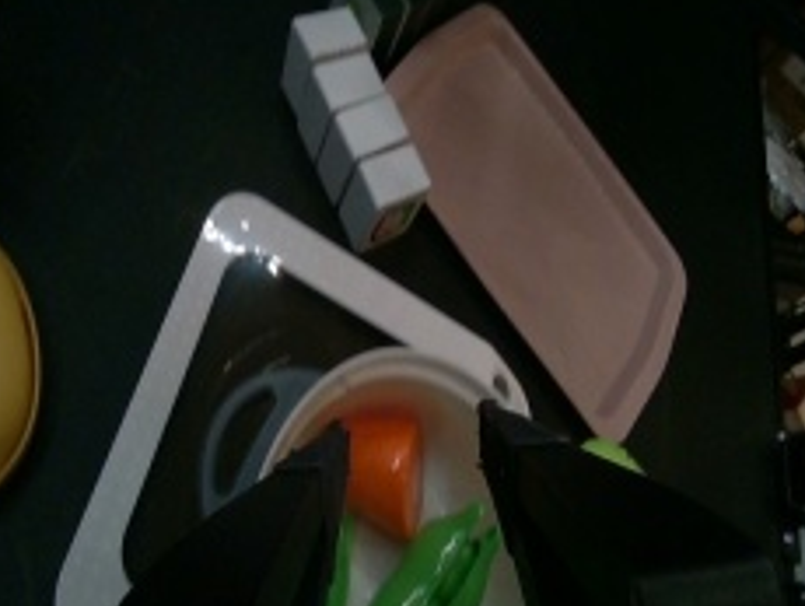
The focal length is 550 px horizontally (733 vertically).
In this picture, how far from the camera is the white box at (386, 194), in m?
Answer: 0.257 meters.
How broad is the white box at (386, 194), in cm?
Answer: 4.5 centimeters.
